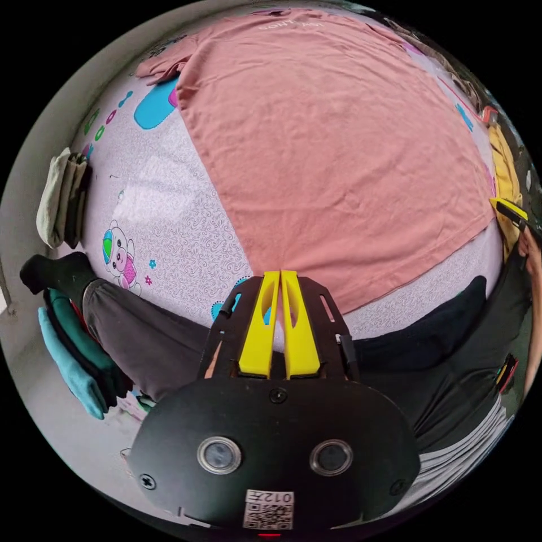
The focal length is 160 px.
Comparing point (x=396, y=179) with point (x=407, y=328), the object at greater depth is point (x=407, y=328).
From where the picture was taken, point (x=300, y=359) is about 65 millimetres away.
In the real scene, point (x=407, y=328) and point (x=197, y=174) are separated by 370 millimetres, point to point.
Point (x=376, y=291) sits 186 millimetres from the camera.
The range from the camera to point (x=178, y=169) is 164 millimetres.
